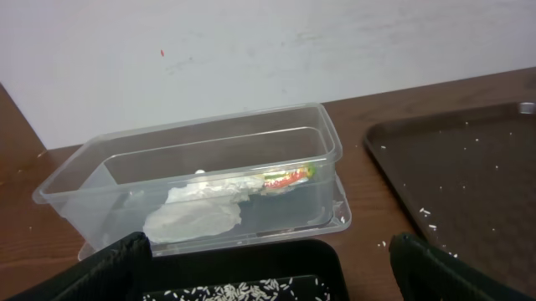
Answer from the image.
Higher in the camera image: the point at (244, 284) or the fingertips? the fingertips
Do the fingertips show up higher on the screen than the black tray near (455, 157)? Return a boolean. false
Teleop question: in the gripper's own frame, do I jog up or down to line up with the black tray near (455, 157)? down
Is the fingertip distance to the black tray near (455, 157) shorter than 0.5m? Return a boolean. true
